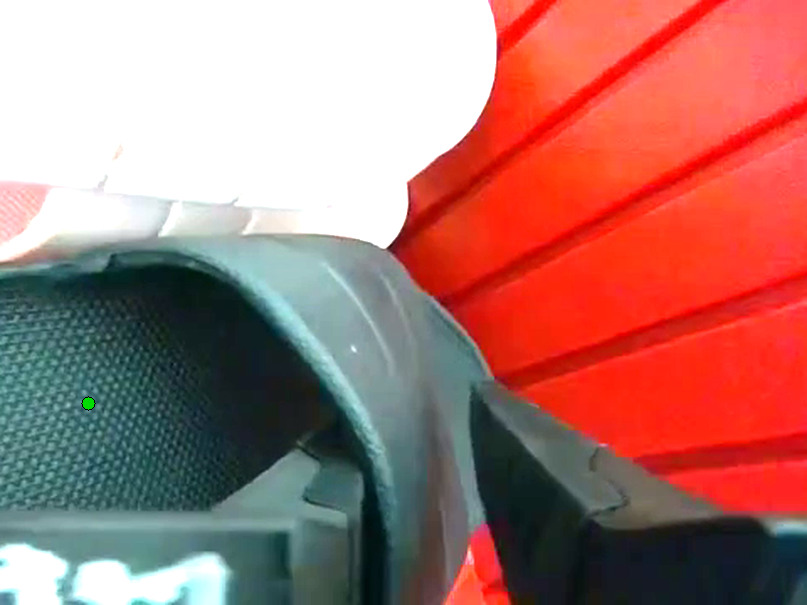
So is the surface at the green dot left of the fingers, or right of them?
left
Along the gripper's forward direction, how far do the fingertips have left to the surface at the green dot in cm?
1.3
